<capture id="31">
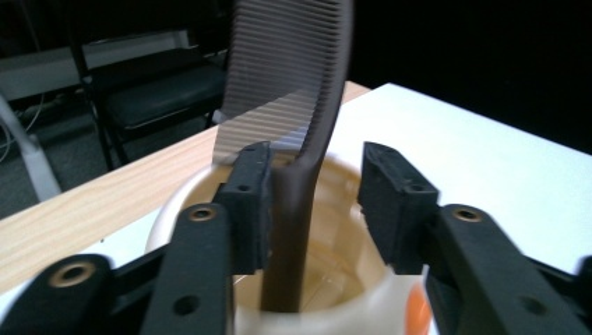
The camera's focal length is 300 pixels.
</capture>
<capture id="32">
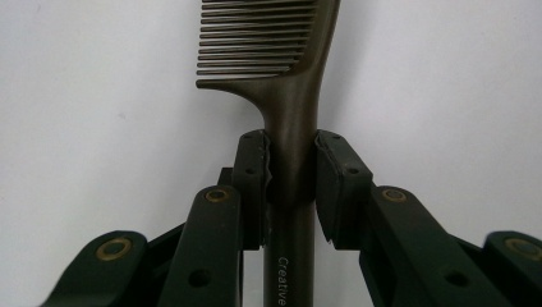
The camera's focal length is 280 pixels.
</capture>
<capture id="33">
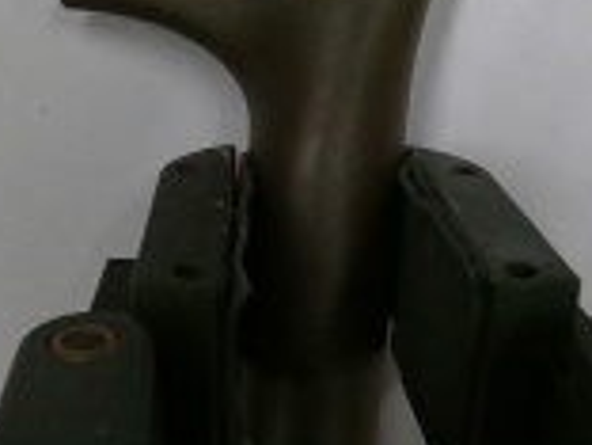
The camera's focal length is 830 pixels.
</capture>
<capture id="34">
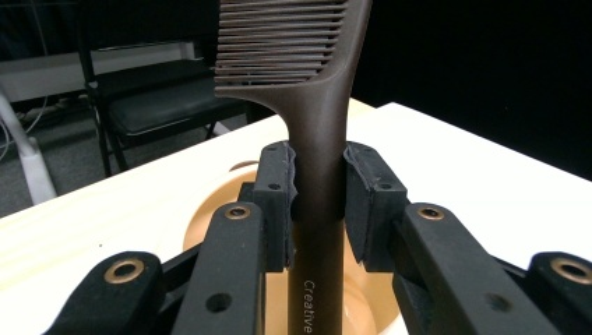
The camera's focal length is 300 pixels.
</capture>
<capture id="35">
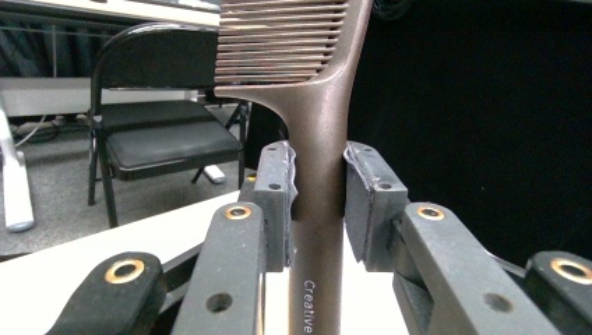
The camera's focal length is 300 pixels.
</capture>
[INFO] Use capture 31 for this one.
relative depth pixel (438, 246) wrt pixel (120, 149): -72.2 cm.
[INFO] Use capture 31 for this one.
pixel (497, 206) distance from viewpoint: 25.6 cm.
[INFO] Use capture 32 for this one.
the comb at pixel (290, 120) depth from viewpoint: 9.2 cm.
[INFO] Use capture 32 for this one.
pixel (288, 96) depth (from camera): 8.9 cm.
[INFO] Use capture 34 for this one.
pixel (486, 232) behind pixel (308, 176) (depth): 15.0 cm.
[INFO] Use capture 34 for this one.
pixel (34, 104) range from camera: 122.1 cm.
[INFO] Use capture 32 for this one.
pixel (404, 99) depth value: 12.4 cm.
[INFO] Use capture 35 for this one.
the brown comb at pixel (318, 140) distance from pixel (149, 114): 99.6 cm.
